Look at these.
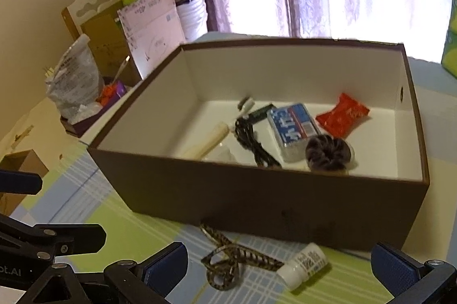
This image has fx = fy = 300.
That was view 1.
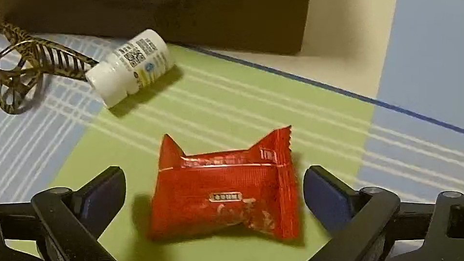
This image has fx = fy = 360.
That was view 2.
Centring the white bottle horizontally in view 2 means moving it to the right.
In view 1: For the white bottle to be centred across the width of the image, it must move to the left.
